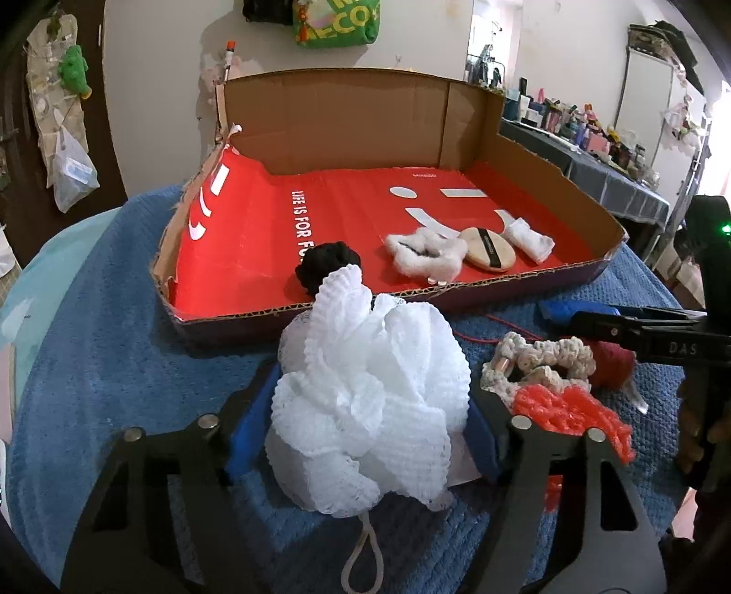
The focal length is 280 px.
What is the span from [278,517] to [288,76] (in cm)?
37.3

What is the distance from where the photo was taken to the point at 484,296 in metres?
0.164

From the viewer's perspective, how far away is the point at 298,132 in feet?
0.956

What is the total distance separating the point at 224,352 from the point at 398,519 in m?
0.128

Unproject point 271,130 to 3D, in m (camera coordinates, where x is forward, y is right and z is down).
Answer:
(0.280, -0.107, -0.190)

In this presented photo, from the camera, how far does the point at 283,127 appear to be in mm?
282

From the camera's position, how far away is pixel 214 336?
0.435ft

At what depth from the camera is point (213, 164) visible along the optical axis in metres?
0.211

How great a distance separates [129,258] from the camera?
20.2 centimetres

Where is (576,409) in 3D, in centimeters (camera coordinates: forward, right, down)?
(8.1, 8.6, 4.7)

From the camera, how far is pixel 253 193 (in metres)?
0.255

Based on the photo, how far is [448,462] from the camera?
75 mm

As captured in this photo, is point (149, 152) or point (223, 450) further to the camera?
point (149, 152)

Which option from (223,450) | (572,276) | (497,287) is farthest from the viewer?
(572,276)

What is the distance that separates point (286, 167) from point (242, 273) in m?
0.199

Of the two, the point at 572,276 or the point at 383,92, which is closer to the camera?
the point at 572,276

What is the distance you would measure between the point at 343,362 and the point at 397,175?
1.020 ft

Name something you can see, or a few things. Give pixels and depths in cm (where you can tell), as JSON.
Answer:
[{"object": "blue blanket", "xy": [114, 330]}, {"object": "white mesh bath pouf", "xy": [365, 406]}, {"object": "round tan puff", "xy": [486, 248], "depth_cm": 21.6}, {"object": "cream crocheted scrunchie", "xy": [539, 355], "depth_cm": 12.9}, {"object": "orange-red mesh scrubber", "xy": [572, 411]}, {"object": "cardboard box", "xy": [365, 114], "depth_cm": 29.5}]
